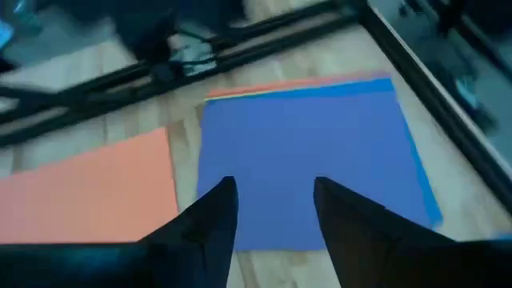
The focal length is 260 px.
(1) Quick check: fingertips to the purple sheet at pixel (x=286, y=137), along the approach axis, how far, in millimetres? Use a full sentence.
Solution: The approach-axis offset between the TCP and the purple sheet at pixel (x=286, y=137) is 274 millimetres.
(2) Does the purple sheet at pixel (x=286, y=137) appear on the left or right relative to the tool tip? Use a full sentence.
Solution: Relative to the end effector, the purple sheet at pixel (x=286, y=137) falls on the right.
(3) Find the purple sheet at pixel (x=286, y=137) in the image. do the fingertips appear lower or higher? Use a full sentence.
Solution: In the image, the fingertips appear lower than the purple sheet at pixel (x=286, y=137).
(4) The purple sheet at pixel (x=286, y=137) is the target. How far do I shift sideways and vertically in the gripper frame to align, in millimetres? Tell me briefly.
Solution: Go 35 millimetres to the right and 70 millimetres down.
